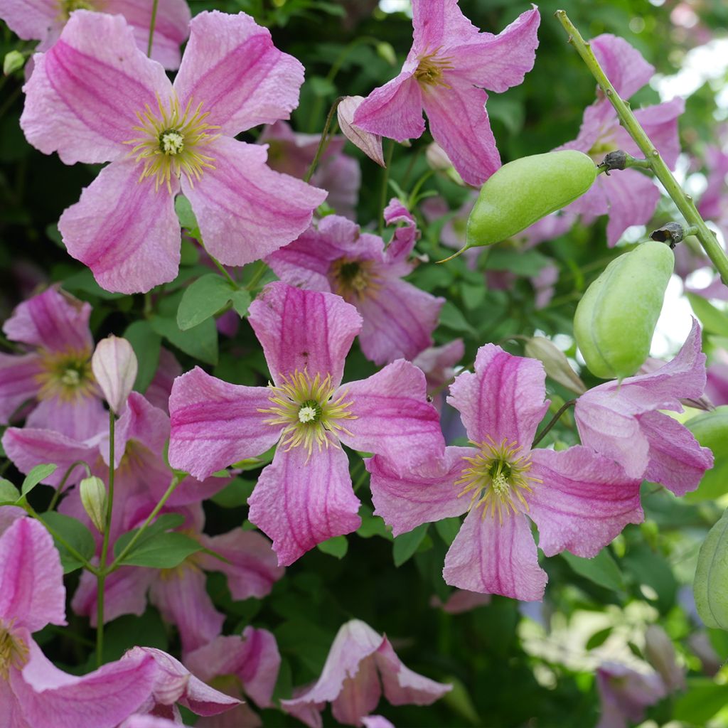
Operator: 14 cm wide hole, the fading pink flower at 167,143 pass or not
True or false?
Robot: true
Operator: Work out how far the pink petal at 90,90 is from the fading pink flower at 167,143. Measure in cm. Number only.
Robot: 2.5
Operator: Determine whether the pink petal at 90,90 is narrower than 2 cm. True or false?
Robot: false
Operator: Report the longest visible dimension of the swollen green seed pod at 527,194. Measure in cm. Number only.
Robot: 4.1
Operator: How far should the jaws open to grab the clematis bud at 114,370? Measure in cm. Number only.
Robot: 1.2
